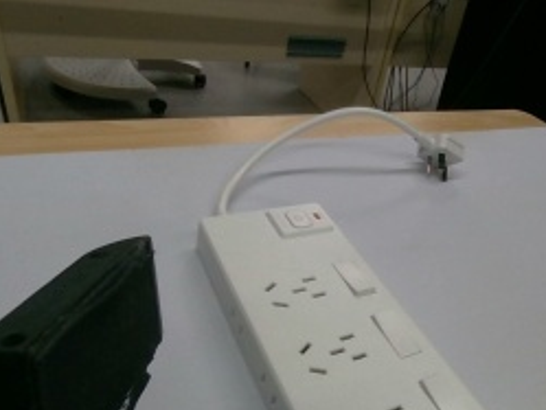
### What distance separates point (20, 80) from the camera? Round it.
5 feet

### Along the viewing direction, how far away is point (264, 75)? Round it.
8 feet

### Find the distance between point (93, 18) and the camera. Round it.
4 feet

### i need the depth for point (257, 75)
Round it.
8 feet

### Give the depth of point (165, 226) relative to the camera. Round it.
1 foot

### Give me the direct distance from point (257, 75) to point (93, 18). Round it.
4 feet

